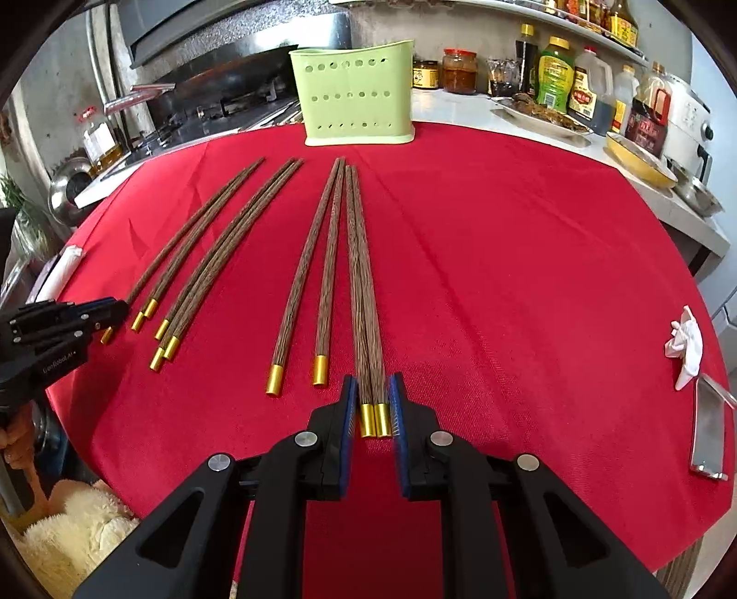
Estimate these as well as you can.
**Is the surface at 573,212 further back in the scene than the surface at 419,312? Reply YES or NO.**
YES

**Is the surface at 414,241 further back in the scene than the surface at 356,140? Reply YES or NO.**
NO

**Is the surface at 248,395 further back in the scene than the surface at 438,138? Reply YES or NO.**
NO

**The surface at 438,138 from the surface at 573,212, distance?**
19.6cm

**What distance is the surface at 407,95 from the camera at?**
25.5cm

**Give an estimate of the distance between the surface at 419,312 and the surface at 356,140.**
26.3cm

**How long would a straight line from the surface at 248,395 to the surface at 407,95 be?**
33.6cm

